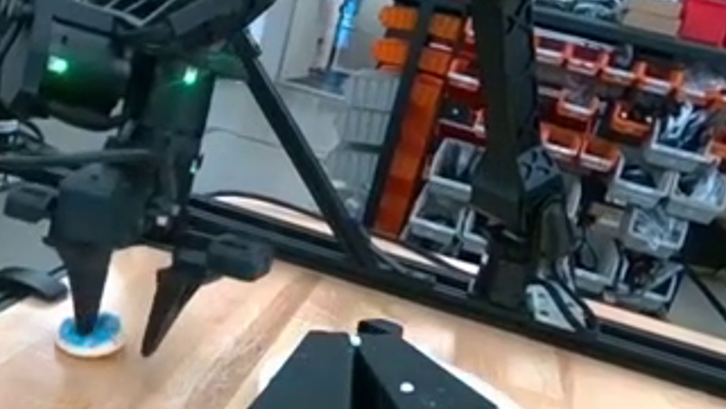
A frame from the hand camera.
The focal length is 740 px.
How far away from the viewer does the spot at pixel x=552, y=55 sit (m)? 2.189 metres
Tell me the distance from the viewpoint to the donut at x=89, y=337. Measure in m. 0.478 metres
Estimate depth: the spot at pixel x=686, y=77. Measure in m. 2.122 metres
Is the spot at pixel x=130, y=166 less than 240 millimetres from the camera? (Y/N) N
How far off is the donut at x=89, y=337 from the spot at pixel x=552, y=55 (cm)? 192.8 centimetres
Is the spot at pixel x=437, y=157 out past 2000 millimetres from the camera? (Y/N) Y
